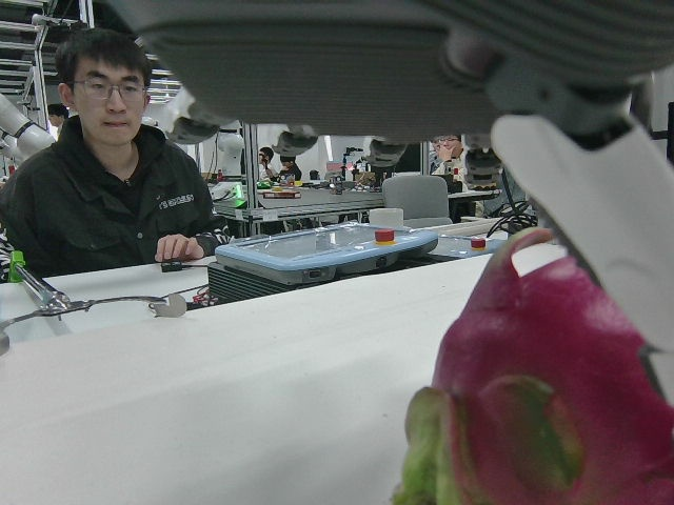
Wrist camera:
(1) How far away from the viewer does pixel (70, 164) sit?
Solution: It's 110.6 centimetres away.
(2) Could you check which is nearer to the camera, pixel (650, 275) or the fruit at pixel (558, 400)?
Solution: Pixel (650, 275).
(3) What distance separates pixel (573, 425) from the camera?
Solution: It's roughly 11.9 centimetres from the lens.
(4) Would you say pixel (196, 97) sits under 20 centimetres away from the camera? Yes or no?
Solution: Yes
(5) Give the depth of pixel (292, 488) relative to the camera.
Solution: Close to 20.9 centimetres.
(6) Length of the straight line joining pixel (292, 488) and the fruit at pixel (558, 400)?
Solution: It's about 13.2 centimetres.
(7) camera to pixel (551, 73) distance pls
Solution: Estimated at 6.8 centimetres.
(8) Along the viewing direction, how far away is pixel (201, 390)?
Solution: Depth: 30.2 centimetres.
